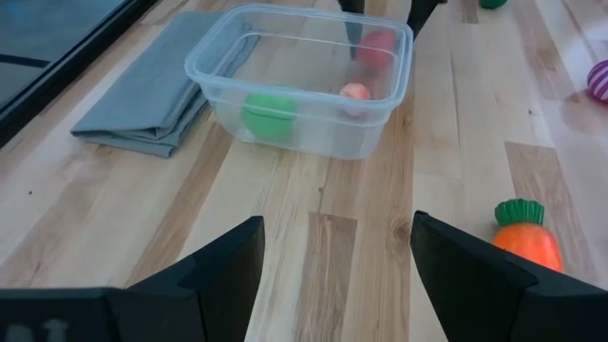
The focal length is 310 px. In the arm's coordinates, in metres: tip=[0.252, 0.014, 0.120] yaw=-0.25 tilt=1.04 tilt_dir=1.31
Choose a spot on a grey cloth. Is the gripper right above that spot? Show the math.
Grey cloth: at (144, 113)
Spot straight below the gripper: (319, 324)
Error right in the picture ≈ -0.169 m
Error up in the picture ≈ 0.184 m
Picture right, in the arm's axes = (cos(yaw), sin(yaw)) = (cos(-0.25), sin(-0.25)) = (0.969, -0.247)
Picture up, in the arm's axes = (-sin(yaw), cos(yaw)) = (0.247, 0.969)
Move = error right · picture right + error up · picture up = -0.169 · (0.969, -0.247) + 0.184 · (0.247, 0.969) = (-0.118, 0.220) m
Goal = tip + move = (0.252, 0.014) + (-0.118, 0.220) = (0.134, 0.234) m
Length of the move = √((-0.118)² + 0.220²) = 0.250 m
Lined up (within 0.02 m)? 0.250 ≥ 0.02, so no
